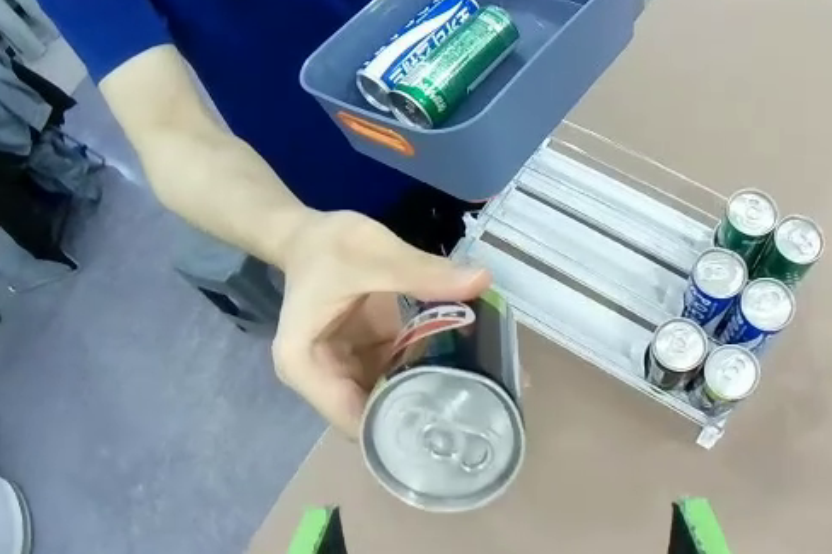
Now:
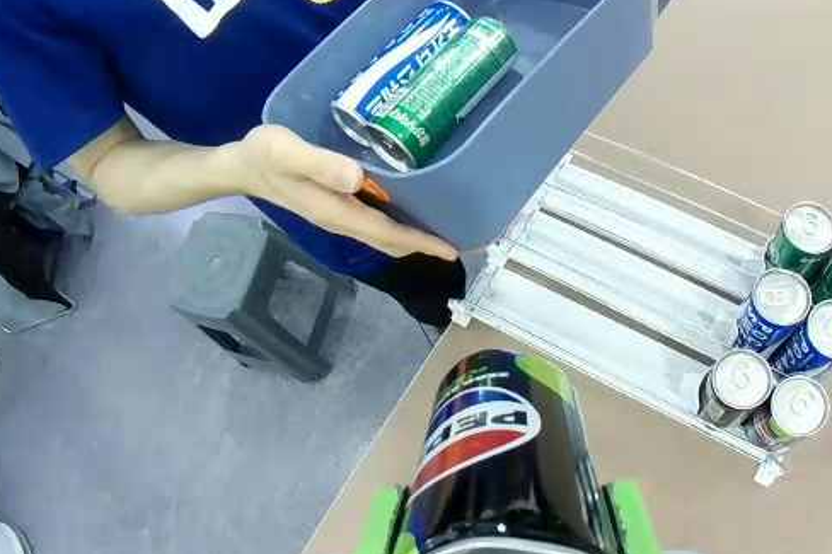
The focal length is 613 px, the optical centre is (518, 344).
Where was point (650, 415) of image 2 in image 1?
[603, 377]
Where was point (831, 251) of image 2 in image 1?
[770, 234]
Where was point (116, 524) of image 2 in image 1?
[111, 479]
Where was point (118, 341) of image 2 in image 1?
[121, 303]
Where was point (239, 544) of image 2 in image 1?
[228, 502]
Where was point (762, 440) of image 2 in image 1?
[703, 404]
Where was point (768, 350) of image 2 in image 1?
[711, 322]
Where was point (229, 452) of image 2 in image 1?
[223, 413]
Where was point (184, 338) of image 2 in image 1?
[185, 301]
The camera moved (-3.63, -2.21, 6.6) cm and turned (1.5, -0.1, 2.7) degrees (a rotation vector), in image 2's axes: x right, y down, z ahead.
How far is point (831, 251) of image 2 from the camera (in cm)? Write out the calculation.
In image 1: (770, 234)
Lens distortion: too large to triangulate
Depth ≈ 49.5 cm
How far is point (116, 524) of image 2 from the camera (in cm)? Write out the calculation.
In image 1: (111, 479)
Lens distortion: too large to triangulate
Depth ≈ 166.8 cm
